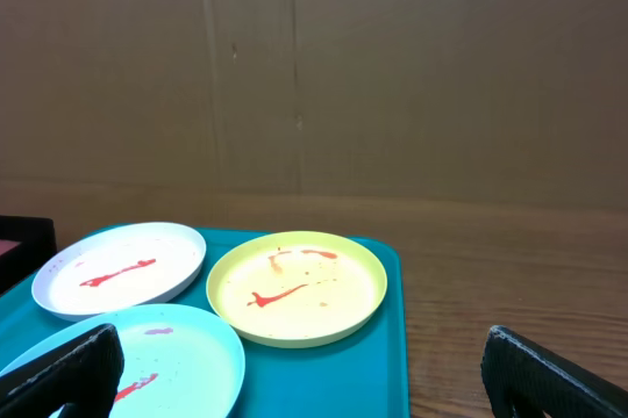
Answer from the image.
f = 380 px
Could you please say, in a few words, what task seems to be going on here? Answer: Handling or cleaning stained plates
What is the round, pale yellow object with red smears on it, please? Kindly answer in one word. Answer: Plate
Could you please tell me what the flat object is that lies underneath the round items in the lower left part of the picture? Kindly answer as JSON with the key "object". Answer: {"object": "tray"}
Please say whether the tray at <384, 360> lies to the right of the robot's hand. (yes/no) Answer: Yes
